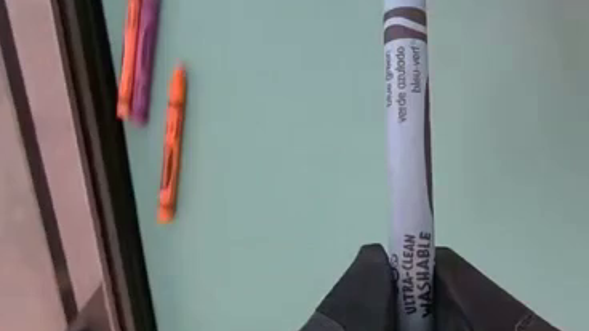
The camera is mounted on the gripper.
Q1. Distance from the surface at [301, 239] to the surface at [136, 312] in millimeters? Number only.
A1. 126

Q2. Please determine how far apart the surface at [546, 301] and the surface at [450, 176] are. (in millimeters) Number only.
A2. 70

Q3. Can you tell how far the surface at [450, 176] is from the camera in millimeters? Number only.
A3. 228

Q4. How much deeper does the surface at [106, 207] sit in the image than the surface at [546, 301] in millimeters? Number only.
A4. 104

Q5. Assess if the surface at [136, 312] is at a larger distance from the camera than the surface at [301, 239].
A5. yes

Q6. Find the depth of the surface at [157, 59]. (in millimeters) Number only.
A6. 301

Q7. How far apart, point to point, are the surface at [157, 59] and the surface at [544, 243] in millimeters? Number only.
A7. 223

